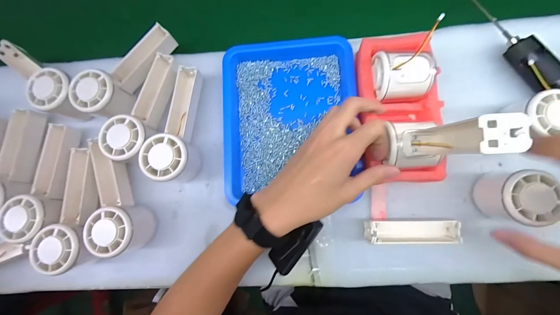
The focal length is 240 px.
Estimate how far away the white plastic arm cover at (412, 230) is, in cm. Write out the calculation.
Endpoints: (364, 232), (460, 232)
True size ≈ 11.6 cm
Size in pixels = 460 − 364 = 96 px
Distance from the camera = focal length × true size / size in pixels = 240 × 11.6 / 96 = 29.0 cm
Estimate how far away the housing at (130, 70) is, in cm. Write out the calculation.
Endpoints: (77, 110), (178, 44)
True size ≈ 16.1 cm
Size in pixels = √((178 − 77)² + (110 − 44)²) = 121 px
Distance from the camera = focal length × true size / size in pixels = 240 × 16.1 / 121 = 31.9 cm
